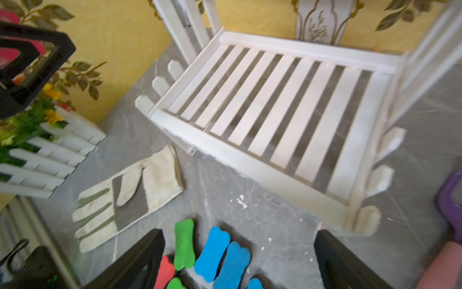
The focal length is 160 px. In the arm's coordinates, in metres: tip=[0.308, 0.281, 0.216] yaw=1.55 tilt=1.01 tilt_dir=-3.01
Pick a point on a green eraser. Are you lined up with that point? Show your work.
Green eraser: pixel (185, 256)
Where the gripper would land if lowered straight down: (264, 245)
Gap right in the image ≈ -0.133 m
Gap up in the image ≈ -0.017 m
Image right, in the arm's axes = (cos(yaw), sin(yaw)) = (cos(1.55), sin(1.55)) = (0.021, 1.000)
Image up, in the arm's axes = (-sin(yaw), cos(yaw)) = (-1.000, 0.021)
Move = gap right × image right + gap up × image up = -0.133 × (0.021, 1.000) + (-0.017) × (-1.000, 0.021) = (0.014, -0.133) m
Goal = tip + move = (0.308, 0.281) + (0.014, -0.133) = (0.322, 0.148) m
Distance to move = √(0.014² + (-0.133)²) = 0.134 m
Lined up (within 0.02 m)? 0.134 ≥ 0.02, so no
